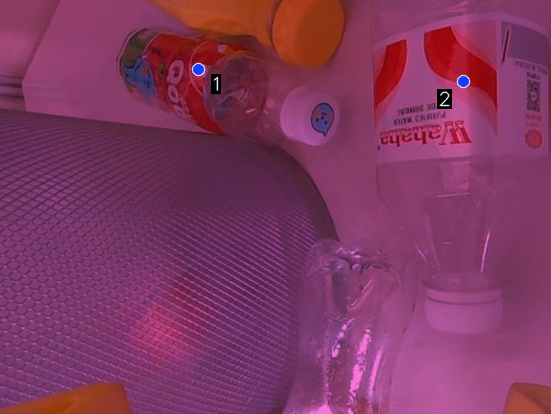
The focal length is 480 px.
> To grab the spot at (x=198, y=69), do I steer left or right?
left
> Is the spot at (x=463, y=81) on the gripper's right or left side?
right
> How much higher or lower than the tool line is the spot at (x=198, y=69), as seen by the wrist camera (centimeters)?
3.4 cm up
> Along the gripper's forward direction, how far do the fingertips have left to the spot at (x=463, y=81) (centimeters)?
10.5 cm
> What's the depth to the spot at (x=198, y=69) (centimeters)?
29.5 cm
